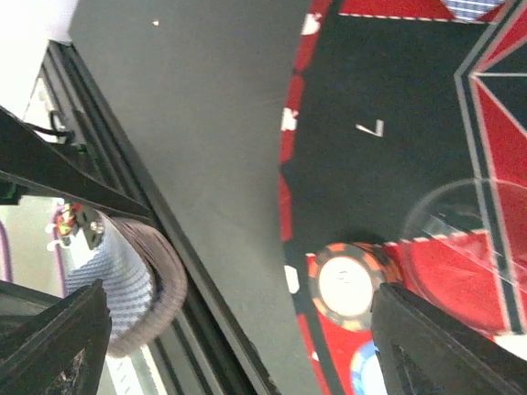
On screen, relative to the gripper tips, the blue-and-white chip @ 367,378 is lower.
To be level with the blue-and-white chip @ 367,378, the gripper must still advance 3.4 cm.
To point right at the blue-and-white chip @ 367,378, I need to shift 5.8 cm to the right and 7.9 cm down.
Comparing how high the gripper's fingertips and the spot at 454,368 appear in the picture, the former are higher.
